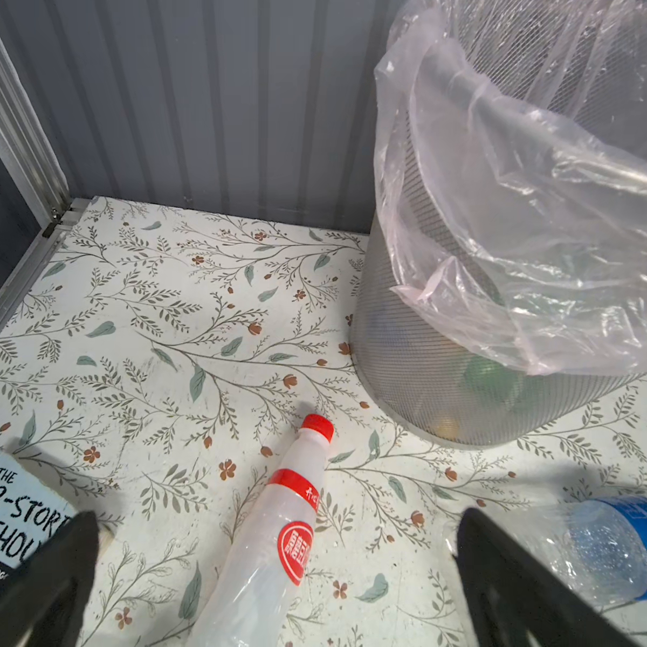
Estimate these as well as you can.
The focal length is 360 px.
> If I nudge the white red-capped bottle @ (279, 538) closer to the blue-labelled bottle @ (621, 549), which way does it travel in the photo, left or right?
right
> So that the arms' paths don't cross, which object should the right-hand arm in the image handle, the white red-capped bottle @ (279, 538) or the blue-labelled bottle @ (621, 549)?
the blue-labelled bottle
